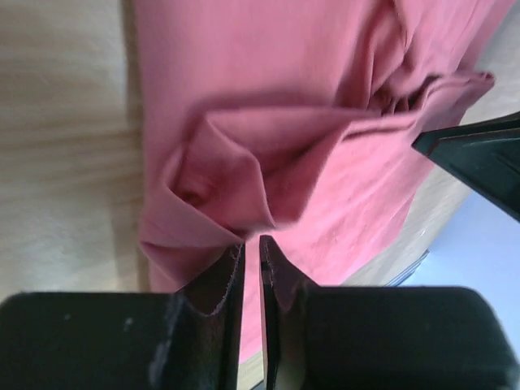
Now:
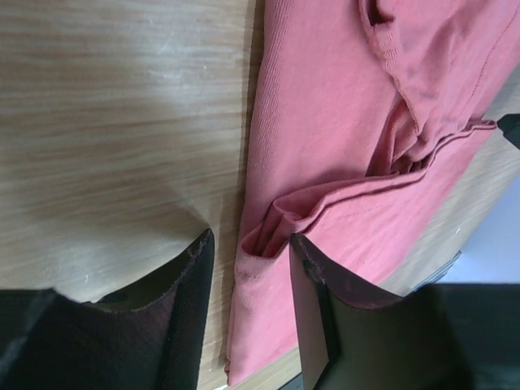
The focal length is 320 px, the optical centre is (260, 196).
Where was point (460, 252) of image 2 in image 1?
[427, 251]
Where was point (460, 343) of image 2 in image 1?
on the gripper
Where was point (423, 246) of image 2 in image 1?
[387, 251]
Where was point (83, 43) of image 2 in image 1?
out of view
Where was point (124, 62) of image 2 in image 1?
out of view
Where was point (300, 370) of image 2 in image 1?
[259, 379]
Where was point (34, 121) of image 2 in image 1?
out of view
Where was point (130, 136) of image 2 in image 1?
out of view
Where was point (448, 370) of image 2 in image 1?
on the gripper
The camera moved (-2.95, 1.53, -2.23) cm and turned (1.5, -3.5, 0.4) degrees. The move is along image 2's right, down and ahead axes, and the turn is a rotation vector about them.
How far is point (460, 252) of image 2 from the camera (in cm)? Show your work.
Match in image 1: (427, 251)
Lens distortion: small
With the camera's turn undone = (427, 251) rotated by (-1.5, 3.5, -0.4) degrees = (454, 260)
Shift in y = 260 - 252 = 8 px, too small to triangulate
Estimated depth ≈ 76.1 cm
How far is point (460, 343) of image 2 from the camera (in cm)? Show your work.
Match in image 1: it moves with the camera, so can't triangulate
Estimated depth ≈ 3.1 cm
